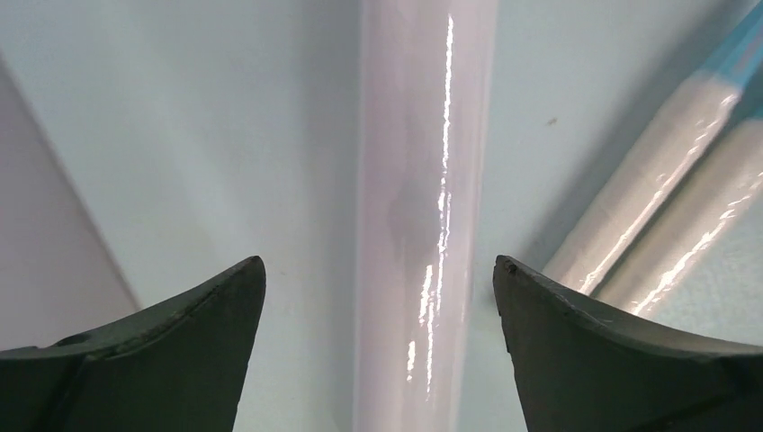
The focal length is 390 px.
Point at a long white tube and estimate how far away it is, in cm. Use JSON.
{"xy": [427, 36], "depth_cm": 21.3}
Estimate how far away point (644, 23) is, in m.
0.190
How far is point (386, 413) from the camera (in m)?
0.280
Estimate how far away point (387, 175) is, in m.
0.237
